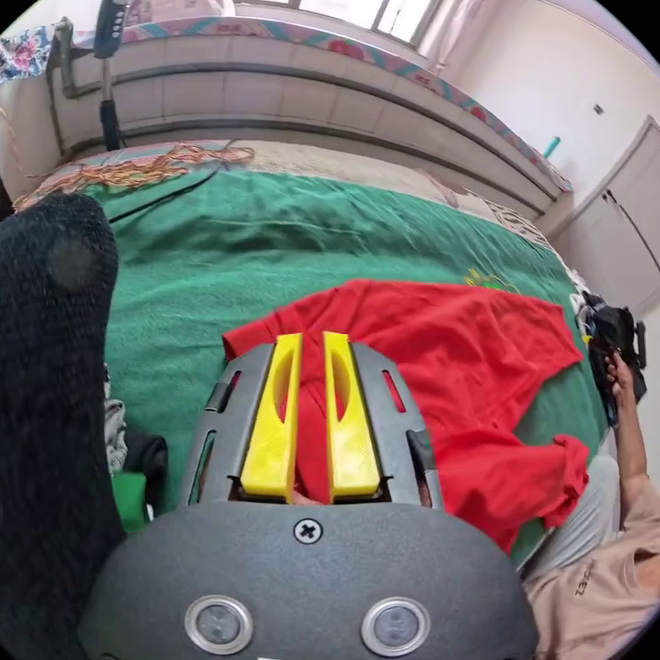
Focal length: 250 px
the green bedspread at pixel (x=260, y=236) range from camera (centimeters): 43.7
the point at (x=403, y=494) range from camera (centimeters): 5.8
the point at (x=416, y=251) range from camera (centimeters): 57.4
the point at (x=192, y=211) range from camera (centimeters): 40.4
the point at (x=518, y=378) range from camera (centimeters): 43.8
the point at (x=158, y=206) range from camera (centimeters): 38.4
